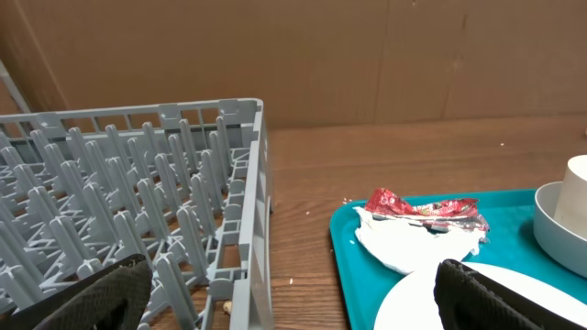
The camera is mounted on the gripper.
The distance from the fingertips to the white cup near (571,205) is thirty-one centimetres.
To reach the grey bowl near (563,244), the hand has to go right.
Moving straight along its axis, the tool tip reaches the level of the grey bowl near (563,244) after fourteen centimetres.
